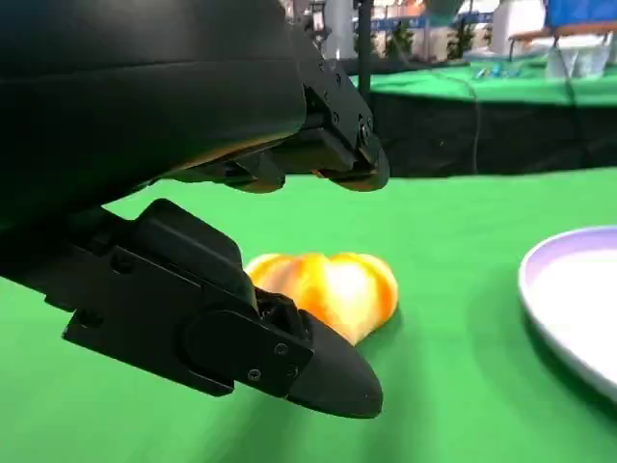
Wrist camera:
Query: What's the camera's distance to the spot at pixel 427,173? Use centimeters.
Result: 81.9 centimeters
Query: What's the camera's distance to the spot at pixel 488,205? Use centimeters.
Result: 41.6 centimeters
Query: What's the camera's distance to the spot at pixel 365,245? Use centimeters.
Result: 35.2 centimeters
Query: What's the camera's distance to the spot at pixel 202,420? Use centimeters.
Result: 18.7 centimeters
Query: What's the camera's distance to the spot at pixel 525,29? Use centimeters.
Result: 166.4 centimeters
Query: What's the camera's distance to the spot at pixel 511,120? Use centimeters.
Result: 76.2 centimeters
